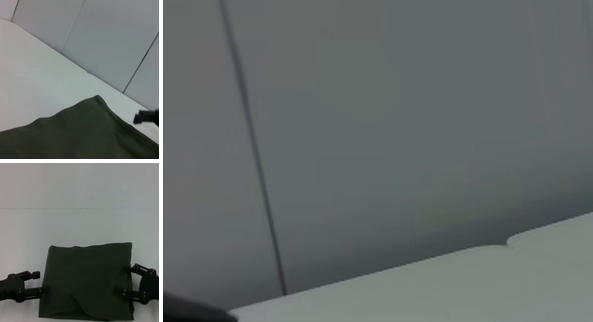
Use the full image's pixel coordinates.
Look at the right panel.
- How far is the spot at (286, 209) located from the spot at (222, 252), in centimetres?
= 7.2
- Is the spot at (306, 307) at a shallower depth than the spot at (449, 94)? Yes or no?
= yes
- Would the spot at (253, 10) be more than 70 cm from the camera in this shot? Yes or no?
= yes
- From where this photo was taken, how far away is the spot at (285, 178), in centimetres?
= 91.0
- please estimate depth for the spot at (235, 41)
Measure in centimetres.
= 88.4
